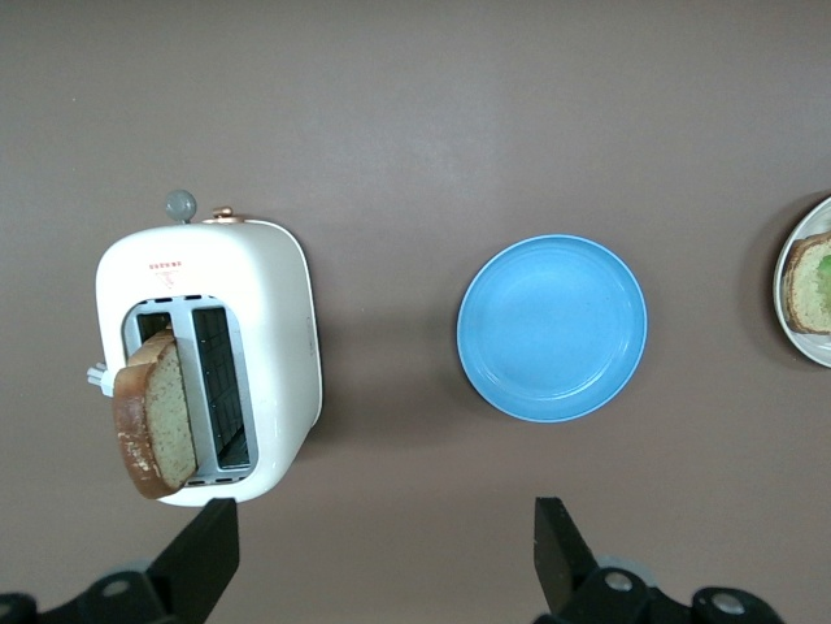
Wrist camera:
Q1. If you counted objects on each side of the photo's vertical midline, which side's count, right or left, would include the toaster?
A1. left

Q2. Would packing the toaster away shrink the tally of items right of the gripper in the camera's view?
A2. no

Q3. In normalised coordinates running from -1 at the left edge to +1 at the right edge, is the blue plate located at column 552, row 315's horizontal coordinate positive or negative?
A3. positive

